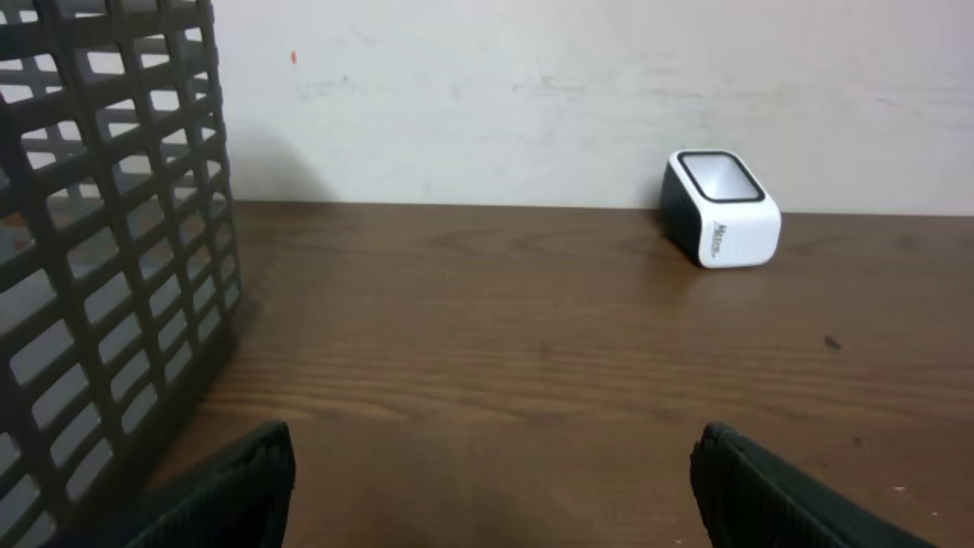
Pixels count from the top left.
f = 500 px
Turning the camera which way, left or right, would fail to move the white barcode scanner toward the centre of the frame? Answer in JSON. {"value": "left"}
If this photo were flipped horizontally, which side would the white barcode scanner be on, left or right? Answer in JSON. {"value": "left"}
